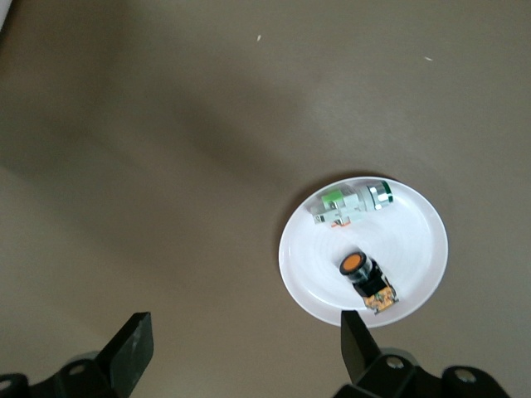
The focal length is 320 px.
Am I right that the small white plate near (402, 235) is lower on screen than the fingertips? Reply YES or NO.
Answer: NO.
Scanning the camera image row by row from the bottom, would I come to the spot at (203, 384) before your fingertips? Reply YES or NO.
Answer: YES.
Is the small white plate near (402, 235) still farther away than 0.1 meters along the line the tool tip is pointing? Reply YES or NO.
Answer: YES.
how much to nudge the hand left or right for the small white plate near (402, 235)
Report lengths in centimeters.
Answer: Right 16.5 centimeters.
